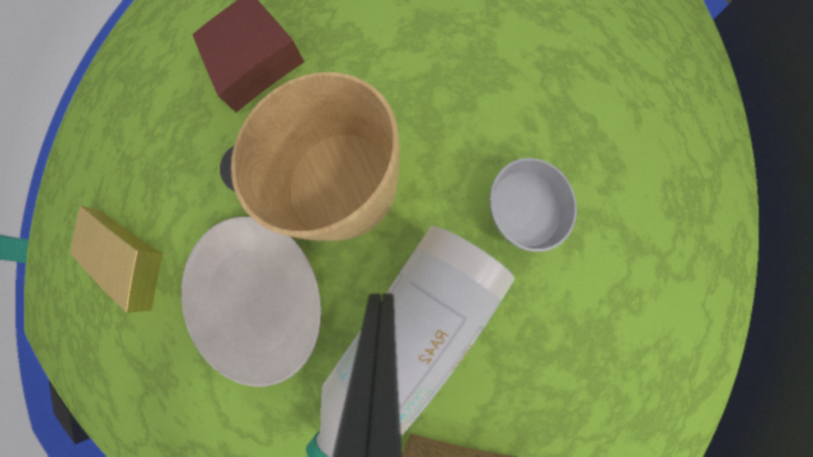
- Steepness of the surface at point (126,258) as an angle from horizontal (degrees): 0 degrees
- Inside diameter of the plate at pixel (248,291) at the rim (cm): 12.9 cm
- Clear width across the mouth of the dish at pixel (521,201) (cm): 6.3 cm
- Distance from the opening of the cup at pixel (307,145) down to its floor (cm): 7.1 cm
